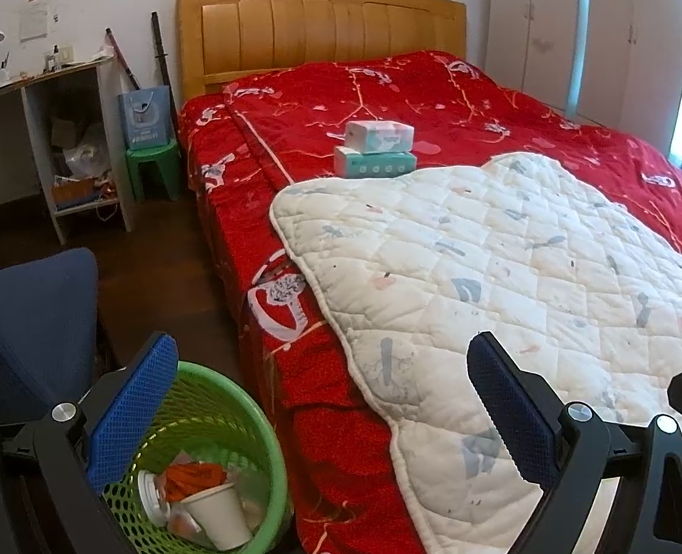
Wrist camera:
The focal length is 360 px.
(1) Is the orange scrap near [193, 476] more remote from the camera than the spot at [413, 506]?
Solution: Yes
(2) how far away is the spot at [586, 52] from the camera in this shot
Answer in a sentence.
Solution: Its depth is about 146.4 centimetres.
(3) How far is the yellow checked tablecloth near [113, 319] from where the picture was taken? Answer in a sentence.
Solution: I can't see the yellow checked tablecloth here.
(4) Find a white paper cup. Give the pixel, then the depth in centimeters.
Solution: [219, 514], 36.3 centimetres
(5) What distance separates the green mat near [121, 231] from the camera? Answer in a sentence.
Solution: No green mat in view, so I can't say.
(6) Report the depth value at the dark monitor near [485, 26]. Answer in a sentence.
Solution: I'd need a view that shows the dark monitor, and this one doesn't.
